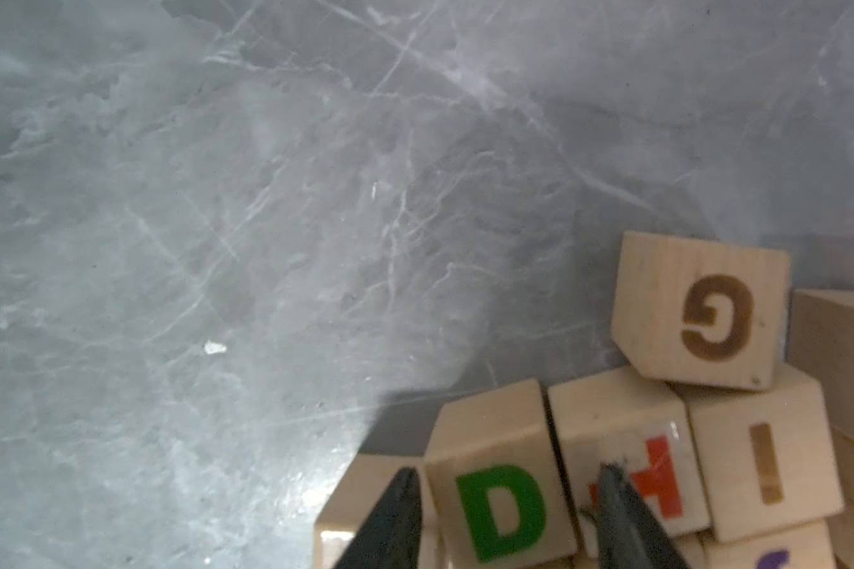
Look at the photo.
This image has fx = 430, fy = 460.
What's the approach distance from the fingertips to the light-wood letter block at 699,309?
approx. 0.6 in
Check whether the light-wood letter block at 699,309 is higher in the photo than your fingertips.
yes
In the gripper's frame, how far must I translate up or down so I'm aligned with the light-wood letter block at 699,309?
up: 1.4 in
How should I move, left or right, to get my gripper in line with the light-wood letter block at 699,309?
right
